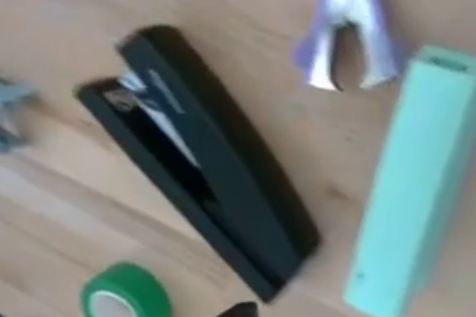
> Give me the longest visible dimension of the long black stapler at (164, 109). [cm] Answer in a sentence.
Physically, the long black stapler at (164, 109) is about 13.9 cm in length.
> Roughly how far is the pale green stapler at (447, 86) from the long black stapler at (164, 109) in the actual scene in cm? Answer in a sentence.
The actual distance between the pale green stapler at (447, 86) and the long black stapler at (164, 109) is close to 14.6 cm.
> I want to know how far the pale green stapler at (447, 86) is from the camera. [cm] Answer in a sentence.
From the lens, the pale green stapler at (447, 86) is about 21.0 cm away.
